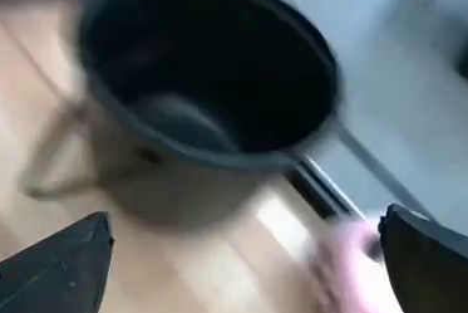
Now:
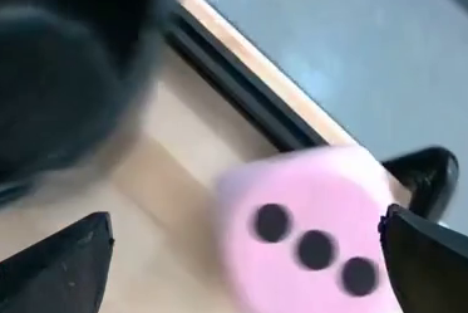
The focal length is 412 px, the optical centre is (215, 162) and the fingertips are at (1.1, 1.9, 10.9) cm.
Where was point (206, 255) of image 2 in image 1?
[294, 306]
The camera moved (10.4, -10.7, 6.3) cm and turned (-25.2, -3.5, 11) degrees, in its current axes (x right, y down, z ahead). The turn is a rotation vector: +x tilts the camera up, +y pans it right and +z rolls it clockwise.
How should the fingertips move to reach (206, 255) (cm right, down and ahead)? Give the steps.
Match in image 1: (294, 306)
Lens distortion: small
Without the rotation = (294, 306) rotated by (25.2, 3.5, -11) degrees = (325, 101)
Shift in y = 101 - 255 = -154 px
Pixels from centre = 101 - 162 = -61 px
Depth = (focal length * move down - pixels from centre * move ahead) / shift = (412 * (-10.7) - (-61) * 6.3) / (-154) = (-4408.4 - (-384.3)) / (-154) = -4024.1 / (-154) = 26.1 cm
Right of the camera = (x - centre x) * depth / focal length = (206 - 215) * 26.1 / 412 = -0.6 cm
Down from the camera = (y - centre y) * depth / focal length = (255 - 162) * 26.1 / 412 = 5.9 cm
From the fingertips = (right, down, depth) - fingertips = (-0.6, 5.9, 26.1) - (1.1, 1.9, 10.9) = (-1.7, 4.0, 15.2) cm
Between the fingers? no
